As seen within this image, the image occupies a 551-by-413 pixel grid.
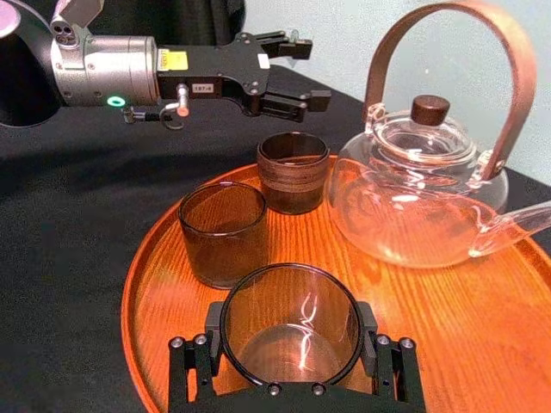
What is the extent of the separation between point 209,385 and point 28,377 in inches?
6.25

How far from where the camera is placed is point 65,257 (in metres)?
0.305

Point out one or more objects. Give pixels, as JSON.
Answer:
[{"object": "glass", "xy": [291, 331]}]

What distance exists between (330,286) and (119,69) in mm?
244

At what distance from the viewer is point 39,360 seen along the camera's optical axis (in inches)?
8.95

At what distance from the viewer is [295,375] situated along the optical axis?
183mm

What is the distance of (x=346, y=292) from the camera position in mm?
177

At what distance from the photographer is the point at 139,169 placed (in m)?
0.430

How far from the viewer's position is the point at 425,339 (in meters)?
0.230

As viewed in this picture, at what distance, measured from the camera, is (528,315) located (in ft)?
0.795

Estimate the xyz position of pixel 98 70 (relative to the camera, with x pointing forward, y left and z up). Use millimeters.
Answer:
(275, 146, 115)

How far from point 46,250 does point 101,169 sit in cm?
15.0

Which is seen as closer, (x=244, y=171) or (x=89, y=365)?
(x=89, y=365)

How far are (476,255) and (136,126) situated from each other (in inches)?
19.50

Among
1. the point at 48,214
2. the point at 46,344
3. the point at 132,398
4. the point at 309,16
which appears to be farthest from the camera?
the point at 309,16

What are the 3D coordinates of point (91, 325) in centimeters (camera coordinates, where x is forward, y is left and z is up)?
(24.8, 13.7, -8.4)

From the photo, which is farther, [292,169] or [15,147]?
[15,147]

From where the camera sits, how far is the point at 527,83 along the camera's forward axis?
197mm
